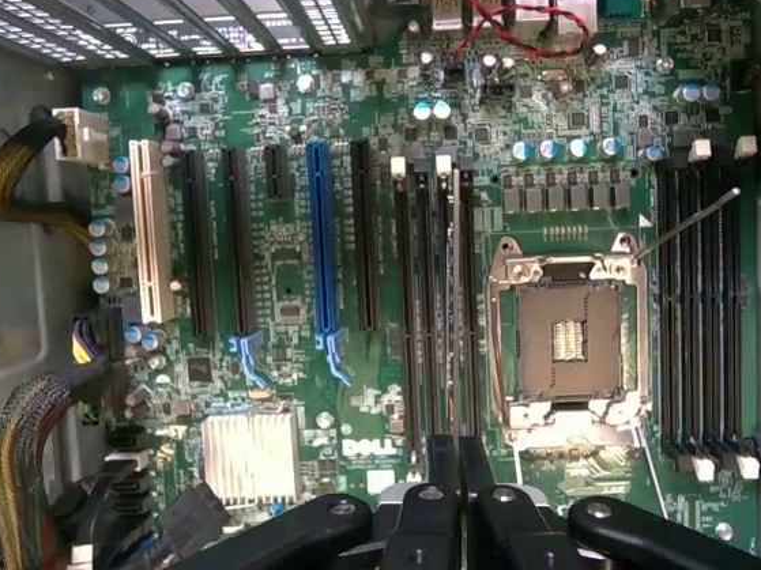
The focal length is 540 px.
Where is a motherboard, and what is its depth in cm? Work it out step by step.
Location: (361, 256)
Endpoints: (95, 273), (754, 268)
Apparent size = sqrt((754 - 95)**2 + (273 - 268)**2) = 659 px
True size ~ 31.7 cm
Distance = focal length * true size / apparent size = 540 * 31.7 / 659 = 26.0 cm
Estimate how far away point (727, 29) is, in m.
0.251
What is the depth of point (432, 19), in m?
0.241
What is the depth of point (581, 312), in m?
0.260
